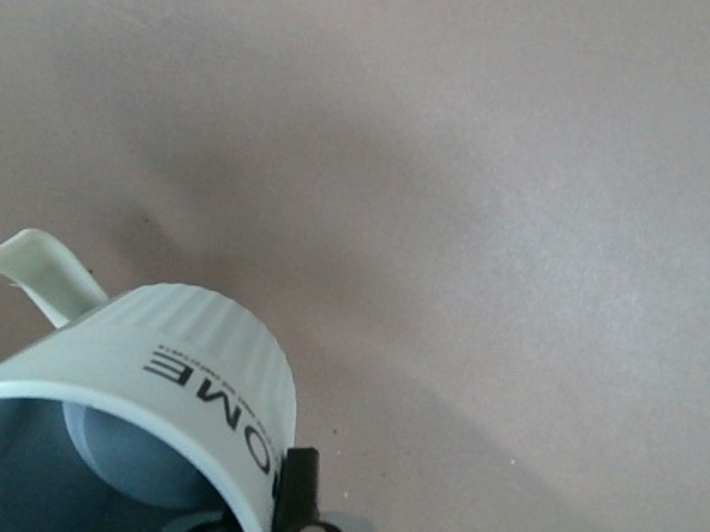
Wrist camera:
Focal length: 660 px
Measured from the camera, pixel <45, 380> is 115 mm away.
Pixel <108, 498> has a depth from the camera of 200 mm.
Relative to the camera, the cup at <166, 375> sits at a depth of 129 mm.
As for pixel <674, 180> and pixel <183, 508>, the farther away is pixel <674, 180>.
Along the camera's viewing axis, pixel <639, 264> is 276 mm out.
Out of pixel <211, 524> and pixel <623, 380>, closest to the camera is pixel <211, 524>.
